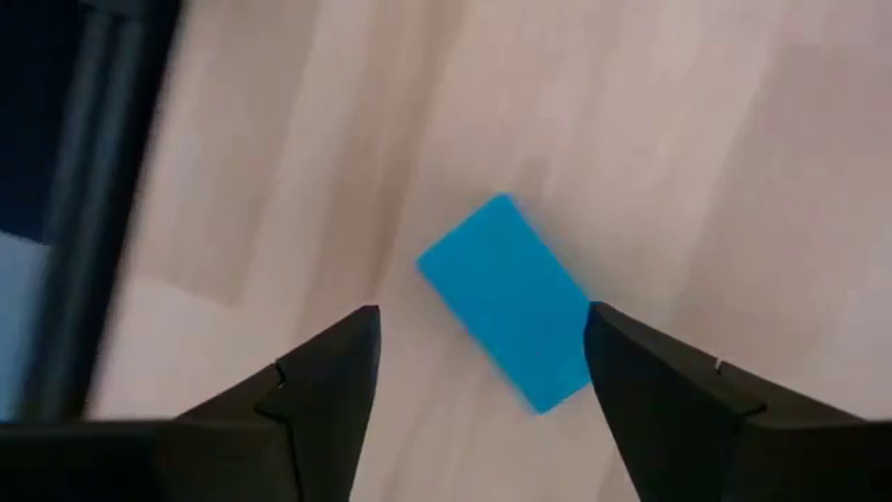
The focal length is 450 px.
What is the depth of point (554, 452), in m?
0.15
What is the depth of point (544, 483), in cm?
15.5
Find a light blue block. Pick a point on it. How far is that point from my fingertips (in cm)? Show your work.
Where the fingertips would meet: at (488, 325), depth ~ 10.9 cm
Light blue block: at (503, 283), depth ~ 13.7 cm
Ahead = object depth - fingertip depth = 13.7 - 10.9 = 2.8 cm
Right of the fingertips ~ 0.8 cm
Down from the fingertips ~ -0.8 cm
Distance = sqrt(ahead**2 + right**2 + down**2) = sqrt(2.8**2 + 0.8**2 + (-0.8)**2) = 3.0 cm
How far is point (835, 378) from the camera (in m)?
0.14
